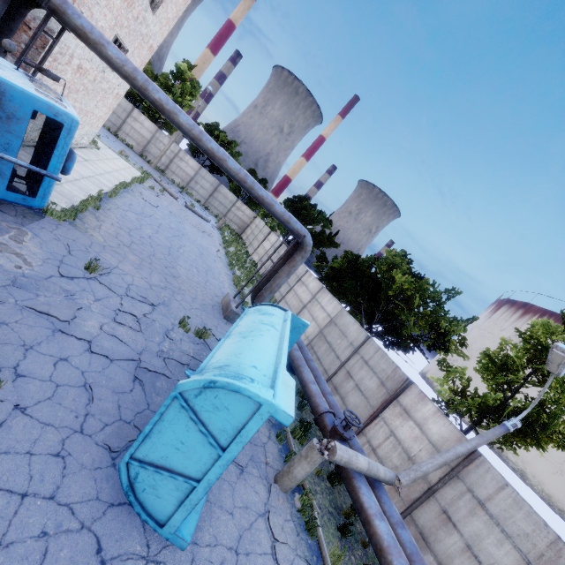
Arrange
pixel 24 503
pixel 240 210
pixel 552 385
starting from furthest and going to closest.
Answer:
1. pixel 240 210
2. pixel 552 385
3. pixel 24 503

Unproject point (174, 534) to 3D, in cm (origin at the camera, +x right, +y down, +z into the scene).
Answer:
(-165, 385, 432)

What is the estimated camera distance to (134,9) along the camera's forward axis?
1256 cm

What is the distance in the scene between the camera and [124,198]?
16.0m

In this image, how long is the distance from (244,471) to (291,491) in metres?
1.53

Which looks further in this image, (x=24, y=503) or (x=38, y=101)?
(x=38, y=101)

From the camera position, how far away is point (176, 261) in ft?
45.9

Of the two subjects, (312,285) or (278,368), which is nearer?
(278,368)

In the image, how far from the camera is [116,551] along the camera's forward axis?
3.82m

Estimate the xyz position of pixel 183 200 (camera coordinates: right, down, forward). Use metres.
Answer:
(-10.26, -8.43, 29.17)

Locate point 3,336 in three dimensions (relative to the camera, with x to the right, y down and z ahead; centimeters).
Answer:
(-495, 96, 500)

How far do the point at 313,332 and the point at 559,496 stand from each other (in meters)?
67.2

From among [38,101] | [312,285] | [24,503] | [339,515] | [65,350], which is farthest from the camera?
[312,285]

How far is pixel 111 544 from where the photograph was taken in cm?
385

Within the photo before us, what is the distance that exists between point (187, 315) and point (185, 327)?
43 cm

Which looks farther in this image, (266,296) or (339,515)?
(266,296)

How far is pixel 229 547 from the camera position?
493 cm

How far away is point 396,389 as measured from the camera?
35.9ft

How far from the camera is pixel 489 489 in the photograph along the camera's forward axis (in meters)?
7.69

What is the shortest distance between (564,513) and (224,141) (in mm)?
82830

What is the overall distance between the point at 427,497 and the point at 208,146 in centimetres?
1328

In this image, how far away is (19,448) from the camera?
3947mm

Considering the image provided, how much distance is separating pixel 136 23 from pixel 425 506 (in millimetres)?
22804
